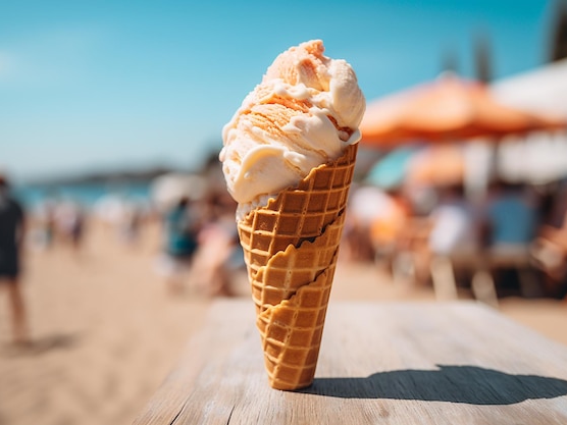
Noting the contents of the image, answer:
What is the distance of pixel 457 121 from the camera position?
579 cm

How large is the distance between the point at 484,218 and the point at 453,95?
1833mm

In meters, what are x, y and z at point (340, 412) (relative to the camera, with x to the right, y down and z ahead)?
(0.16, 0.58, 1.33)

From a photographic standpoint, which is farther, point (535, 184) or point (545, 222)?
point (535, 184)

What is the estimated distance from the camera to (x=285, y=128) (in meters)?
1.47

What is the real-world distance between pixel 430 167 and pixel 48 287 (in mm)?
7504

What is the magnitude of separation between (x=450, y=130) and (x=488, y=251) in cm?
162

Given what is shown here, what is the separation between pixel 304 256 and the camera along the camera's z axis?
1.54 m

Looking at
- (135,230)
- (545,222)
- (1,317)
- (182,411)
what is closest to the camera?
(182,411)

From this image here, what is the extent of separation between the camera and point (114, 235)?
61.6 ft

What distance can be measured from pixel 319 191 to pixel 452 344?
97 cm

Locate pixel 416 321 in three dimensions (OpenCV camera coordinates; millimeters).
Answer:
(669, 548, 2296)

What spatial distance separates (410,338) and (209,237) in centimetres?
520

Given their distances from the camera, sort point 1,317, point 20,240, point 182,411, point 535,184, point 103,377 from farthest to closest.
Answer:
point 535,184 → point 1,317 → point 20,240 → point 103,377 → point 182,411

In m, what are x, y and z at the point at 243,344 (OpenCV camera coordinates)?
(-0.17, 0.56, 1.95)

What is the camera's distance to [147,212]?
1116 inches

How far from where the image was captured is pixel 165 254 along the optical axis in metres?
7.25

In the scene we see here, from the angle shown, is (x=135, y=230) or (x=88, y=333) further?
(x=135, y=230)

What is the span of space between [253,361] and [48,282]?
8.24 metres

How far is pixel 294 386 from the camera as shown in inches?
60.1

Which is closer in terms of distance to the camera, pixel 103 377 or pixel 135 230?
pixel 103 377

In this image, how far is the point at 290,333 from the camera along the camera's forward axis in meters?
1.57

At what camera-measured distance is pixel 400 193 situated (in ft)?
27.8
